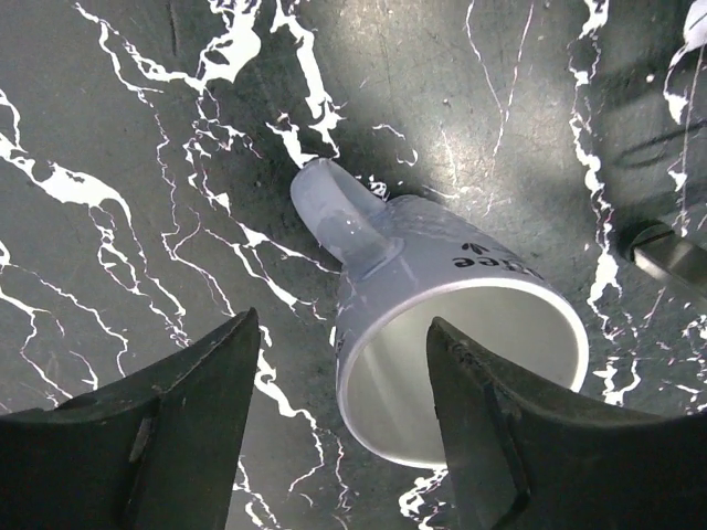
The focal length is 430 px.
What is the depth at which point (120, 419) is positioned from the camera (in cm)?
6.0

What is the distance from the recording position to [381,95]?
16.1 cm

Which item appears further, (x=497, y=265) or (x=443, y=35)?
(x=443, y=35)

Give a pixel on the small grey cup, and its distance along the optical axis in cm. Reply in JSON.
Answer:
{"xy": [400, 370], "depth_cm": 15.7}

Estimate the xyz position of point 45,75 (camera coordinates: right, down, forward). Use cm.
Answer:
(-10.3, -6.6, 14.7)

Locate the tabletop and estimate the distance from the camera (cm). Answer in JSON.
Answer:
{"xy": [111, 133], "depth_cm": 15.8}

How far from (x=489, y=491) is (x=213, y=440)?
61 mm

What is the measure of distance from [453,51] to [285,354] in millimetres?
154

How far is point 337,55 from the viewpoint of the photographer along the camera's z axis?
15.3cm

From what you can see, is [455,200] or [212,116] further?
[455,200]

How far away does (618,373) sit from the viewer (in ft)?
0.818

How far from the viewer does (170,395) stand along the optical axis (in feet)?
0.254

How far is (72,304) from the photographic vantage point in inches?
7.57

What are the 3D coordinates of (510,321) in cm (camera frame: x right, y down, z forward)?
(5.5, 1.8, 14.4)

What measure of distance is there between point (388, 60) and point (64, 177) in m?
0.130

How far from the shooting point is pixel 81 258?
0.597 ft

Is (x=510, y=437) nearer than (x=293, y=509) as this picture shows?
Yes

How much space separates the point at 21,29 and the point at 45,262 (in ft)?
0.290

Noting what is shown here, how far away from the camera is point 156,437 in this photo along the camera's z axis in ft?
0.234
